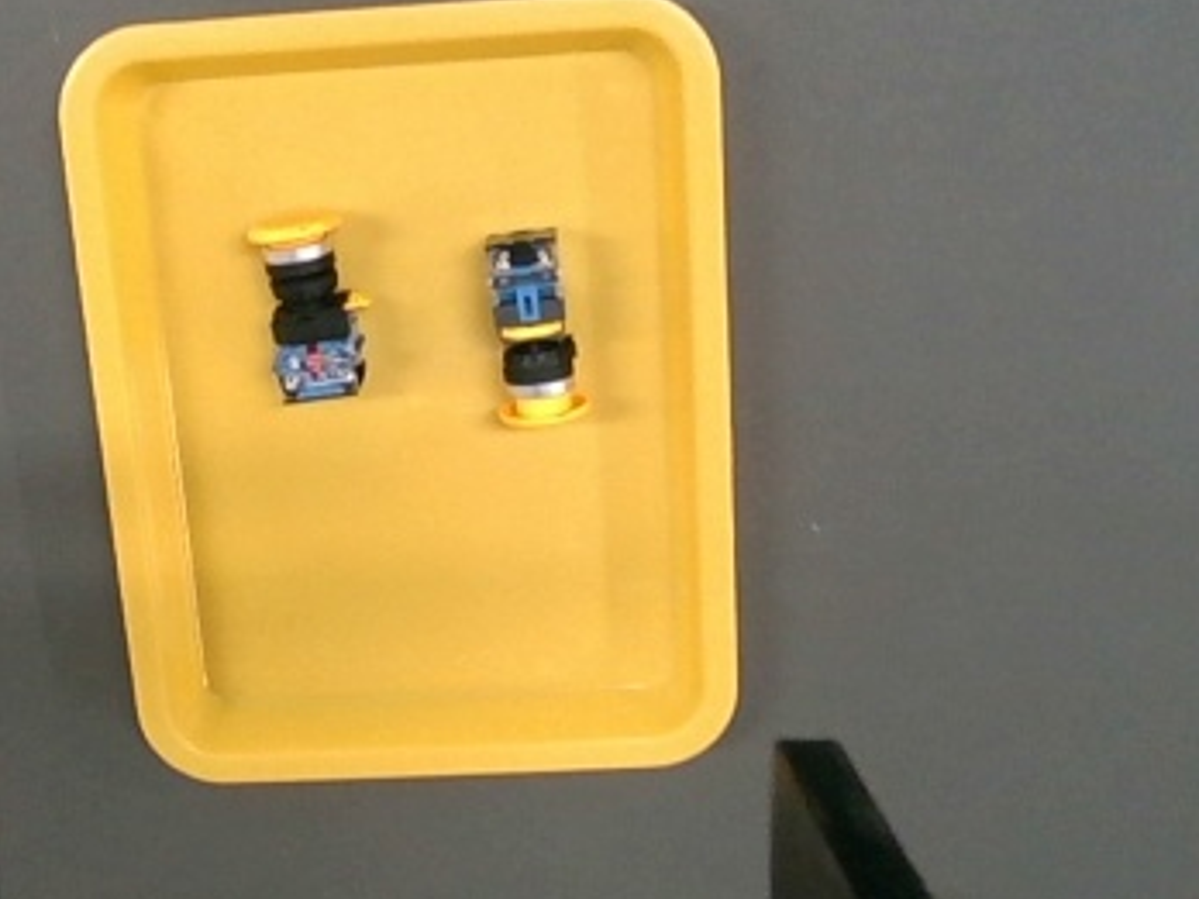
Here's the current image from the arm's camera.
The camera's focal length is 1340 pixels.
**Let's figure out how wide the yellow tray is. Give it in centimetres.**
26.3 cm

